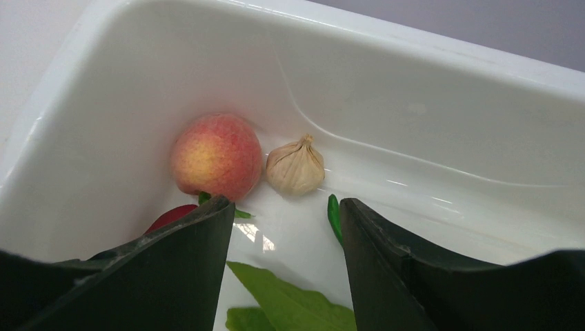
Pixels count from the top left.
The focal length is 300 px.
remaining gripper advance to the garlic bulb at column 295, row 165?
6.5 cm

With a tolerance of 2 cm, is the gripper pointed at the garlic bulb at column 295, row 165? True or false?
False

